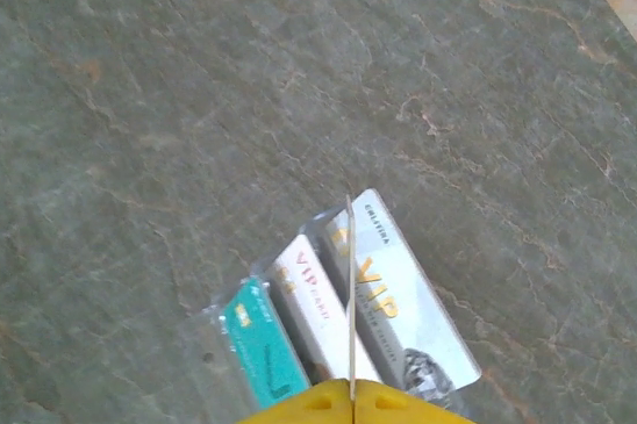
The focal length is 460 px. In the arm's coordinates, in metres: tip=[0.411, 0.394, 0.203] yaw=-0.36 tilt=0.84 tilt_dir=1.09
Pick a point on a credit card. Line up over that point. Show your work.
Credit card: pixel (303, 296)
Where the gripper would land: (316, 409)
Gap right in the picture: about -0.010 m
Gap up in the picture: about 0.046 m
Picture right, in the arm's axes = (cos(yaw), sin(yaw)) = (cos(-0.36), sin(-0.36)) = (0.936, -0.352)
Picture up, in the arm's axes = (-sin(yaw), cos(yaw)) = (0.352, 0.936)
Move = gap right * picture right + gap up * picture up = -0.010 * (0.936, -0.352) + 0.046 * (0.352, 0.936) = (0.007, 0.047) m
Goal = tip + move = (0.411, 0.394) + (0.007, 0.047) = (0.418, 0.441) m
Length of the move = sqrt(0.007^2 + 0.047^2) = 0.048 m
Lined up already (within 0.02 m)? 0.048 >= 0.02, so no
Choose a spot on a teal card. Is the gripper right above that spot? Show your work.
Teal card: pixel (252, 325)
Where the gripper would land: (316, 409)
Gap right in the picture: about -0.033 m
Gap up in the picture: about 0.038 m
Picture right, in the arm's axes = (cos(yaw), sin(yaw)) = (cos(-0.36), sin(-0.36)) = (0.936, -0.352)
Picture up, in the arm's axes = (-sin(yaw), cos(yaw)) = (0.352, 0.936)
Move = gap right * picture right + gap up * picture up = -0.033 * (0.936, -0.352) + 0.038 * (0.352, 0.936) = (-0.018, 0.047) m
Goal = tip + move = (0.411, 0.394) + (-0.018, 0.047) = (0.393, 0.441) m
Length of the move = sqrt((-0.018)^2 + 0.047^2) = 0.050 m
Lined up (within 0.02 m)? 0.050 >= 0.02, so no
